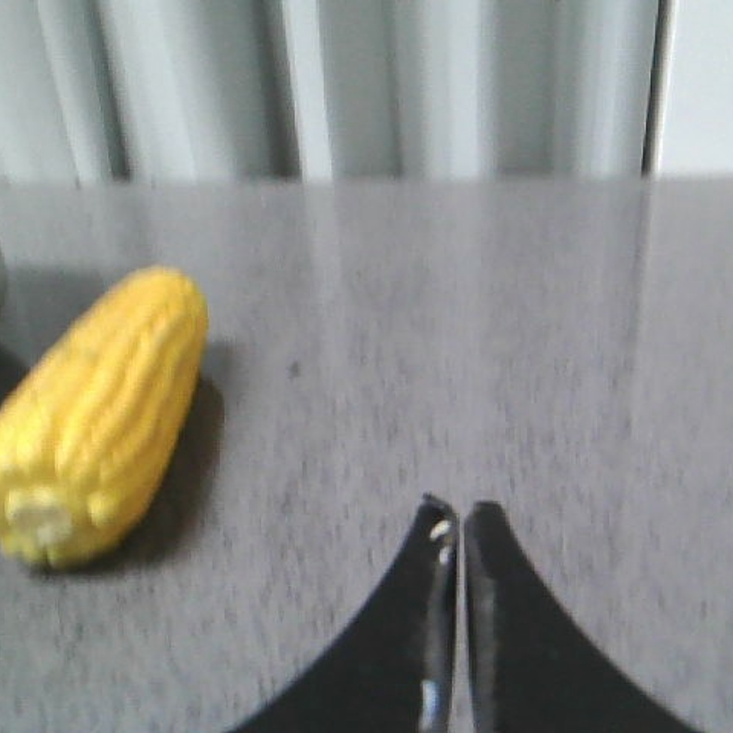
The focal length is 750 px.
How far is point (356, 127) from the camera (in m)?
0.65
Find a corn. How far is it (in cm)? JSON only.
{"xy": [67, 464], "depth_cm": 21.4}
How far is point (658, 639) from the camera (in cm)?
20.3
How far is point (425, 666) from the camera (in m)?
0.07
